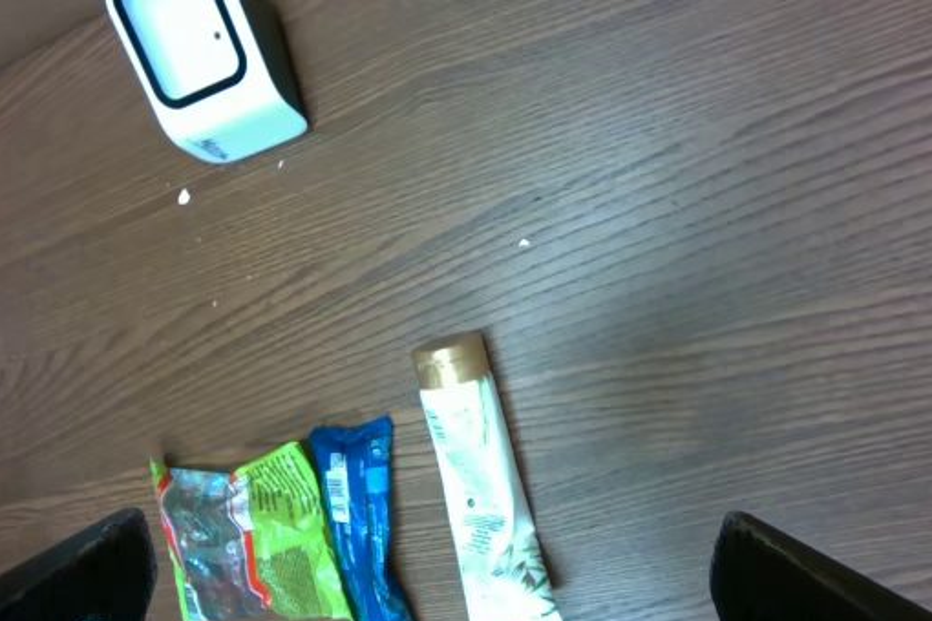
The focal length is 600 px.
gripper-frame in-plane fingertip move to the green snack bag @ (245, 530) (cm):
14.5 left / 26.6 down
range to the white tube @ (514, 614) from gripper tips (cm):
33.1
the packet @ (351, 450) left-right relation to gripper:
left
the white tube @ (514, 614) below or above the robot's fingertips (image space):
below
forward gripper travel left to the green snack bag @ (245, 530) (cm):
28.0
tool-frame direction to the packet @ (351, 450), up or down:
down
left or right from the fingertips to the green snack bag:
left
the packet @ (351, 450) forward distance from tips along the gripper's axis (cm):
28.6
